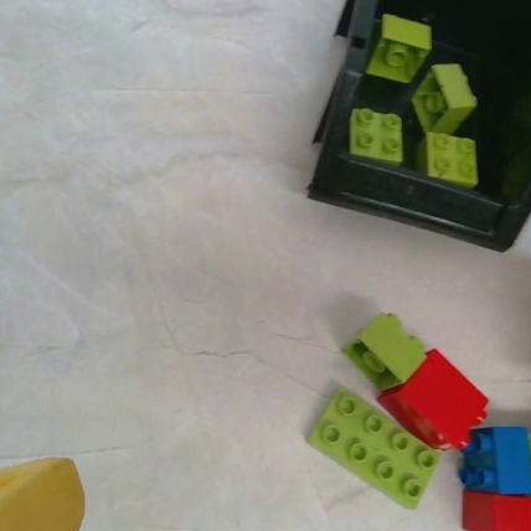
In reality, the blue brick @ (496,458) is 0.03 m wide.
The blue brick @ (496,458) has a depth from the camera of 0.23 m.
